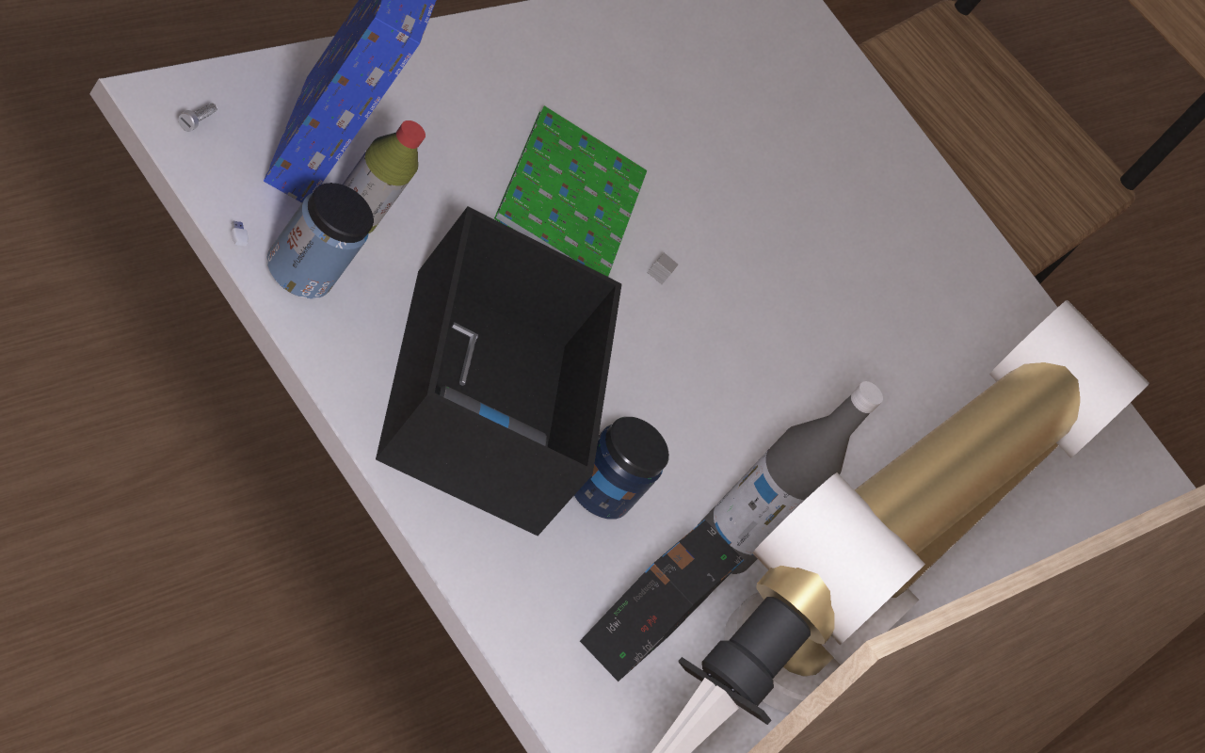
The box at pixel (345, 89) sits 10.5 ft from the camera.
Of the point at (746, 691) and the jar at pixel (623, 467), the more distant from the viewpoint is the jar at pixel (623, 467).
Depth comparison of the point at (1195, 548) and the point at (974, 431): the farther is the point at (1195, 548).
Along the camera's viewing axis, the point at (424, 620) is 12.9 ft out.
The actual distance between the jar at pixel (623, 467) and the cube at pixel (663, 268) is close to 1.4 ft.
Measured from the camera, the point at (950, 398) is 12.2 ft away.
